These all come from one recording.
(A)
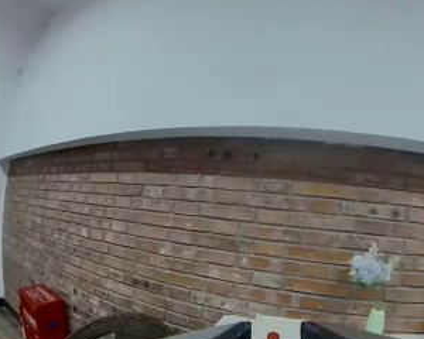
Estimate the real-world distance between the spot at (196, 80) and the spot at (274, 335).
88.9 centimeters.
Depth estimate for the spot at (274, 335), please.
36.9 centimeters.
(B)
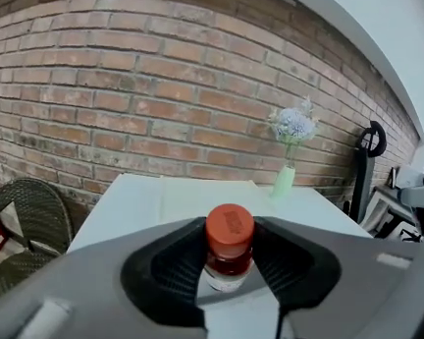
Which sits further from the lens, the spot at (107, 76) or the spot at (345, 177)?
The spot at (345, 177).
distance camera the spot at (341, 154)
59.0 centimeters.
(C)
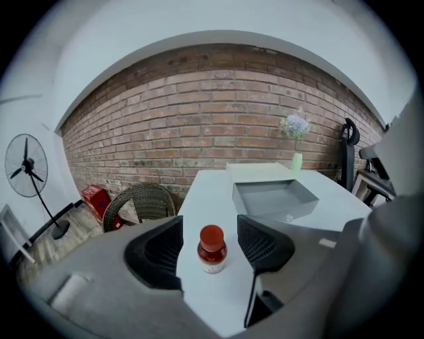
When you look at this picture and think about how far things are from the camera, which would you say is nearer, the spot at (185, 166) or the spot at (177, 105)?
The spot at (177, 105).
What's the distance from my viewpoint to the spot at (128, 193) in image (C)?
55.4 centimeters.
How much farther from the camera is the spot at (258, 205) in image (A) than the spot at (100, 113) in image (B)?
39.6 centimeters.
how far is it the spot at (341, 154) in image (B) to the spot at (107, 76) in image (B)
101.3 centimeters.
